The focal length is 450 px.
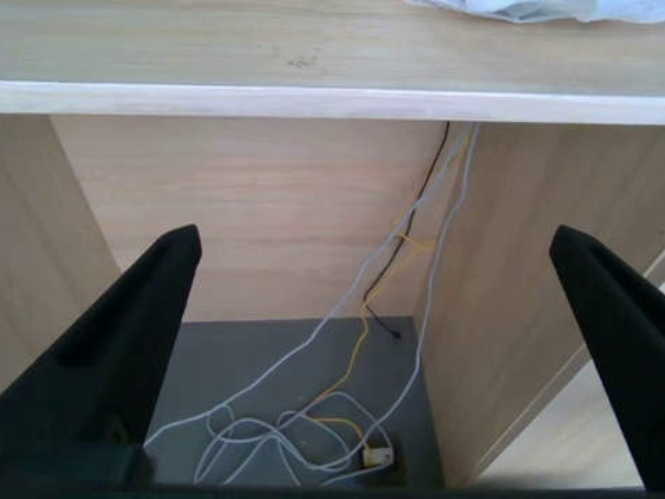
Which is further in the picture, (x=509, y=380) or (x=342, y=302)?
(x=342, y=302)

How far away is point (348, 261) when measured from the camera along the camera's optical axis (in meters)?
1.064

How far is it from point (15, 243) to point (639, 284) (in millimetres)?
790

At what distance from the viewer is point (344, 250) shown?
3.396 ft

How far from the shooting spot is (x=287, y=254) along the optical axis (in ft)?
3.399

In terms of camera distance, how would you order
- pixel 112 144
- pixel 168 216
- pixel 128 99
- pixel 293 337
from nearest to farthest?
pixel 128 99 < pixel 112 144 < pixel 168 216 < pixel 293 337

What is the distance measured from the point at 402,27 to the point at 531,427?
0.588 m

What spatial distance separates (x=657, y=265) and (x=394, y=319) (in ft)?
2.786

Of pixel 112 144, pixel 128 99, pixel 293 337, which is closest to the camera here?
pixel 128 99

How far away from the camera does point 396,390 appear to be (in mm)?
1113

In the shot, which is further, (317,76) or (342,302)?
(342,302)

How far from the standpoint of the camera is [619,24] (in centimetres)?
33.9

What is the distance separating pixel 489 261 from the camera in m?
0.756

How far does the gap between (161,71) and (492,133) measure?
60.0 cm

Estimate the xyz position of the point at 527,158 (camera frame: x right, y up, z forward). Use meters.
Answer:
(0.269, 0.125, 0.631)

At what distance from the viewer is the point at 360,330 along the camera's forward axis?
3.960 feet

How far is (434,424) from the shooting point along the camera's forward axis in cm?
106.5

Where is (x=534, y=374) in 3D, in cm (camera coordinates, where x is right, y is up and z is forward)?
(28.0, -17.6, 62.6)

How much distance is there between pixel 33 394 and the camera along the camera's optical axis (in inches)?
2.90

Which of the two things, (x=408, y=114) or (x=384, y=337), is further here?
(x=384, y=337)

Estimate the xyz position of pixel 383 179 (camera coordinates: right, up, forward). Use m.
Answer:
(0.096, 0.133, 0.890)

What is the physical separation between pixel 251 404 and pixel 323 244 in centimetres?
41.9

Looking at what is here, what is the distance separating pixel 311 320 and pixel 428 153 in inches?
22.79
